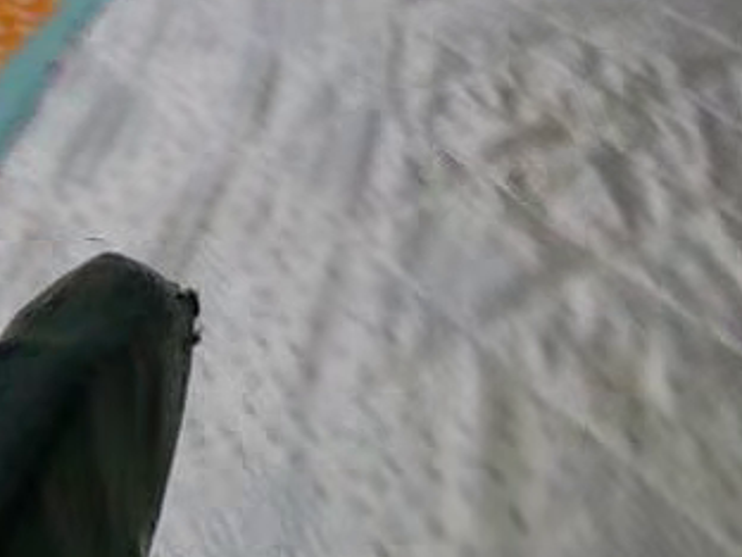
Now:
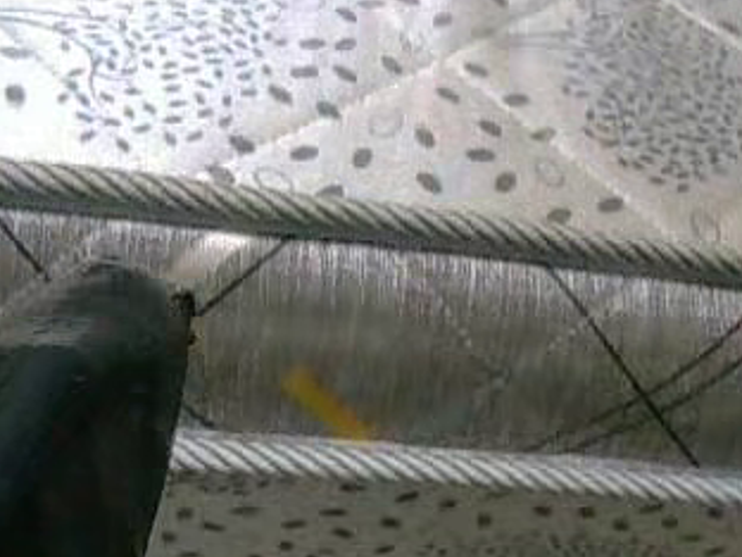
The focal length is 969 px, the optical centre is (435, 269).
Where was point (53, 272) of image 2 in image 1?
out of view
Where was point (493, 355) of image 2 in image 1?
out of view
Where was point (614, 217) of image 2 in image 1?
out of view
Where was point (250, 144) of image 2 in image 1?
out of view
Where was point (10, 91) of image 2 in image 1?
out of view
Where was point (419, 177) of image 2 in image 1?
out of view
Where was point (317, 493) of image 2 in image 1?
out of view
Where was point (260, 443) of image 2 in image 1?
out of view
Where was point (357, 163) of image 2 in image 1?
out of view
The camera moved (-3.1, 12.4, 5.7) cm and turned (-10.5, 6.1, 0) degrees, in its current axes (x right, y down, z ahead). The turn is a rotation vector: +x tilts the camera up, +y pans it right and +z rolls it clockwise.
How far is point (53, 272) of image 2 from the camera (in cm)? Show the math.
In image 1: out of view, so can't triangulate
Depth: about 24.6 cm
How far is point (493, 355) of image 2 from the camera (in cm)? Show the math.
In image 1: out of view, so can't triangulate
Depth: about 26.9 cm
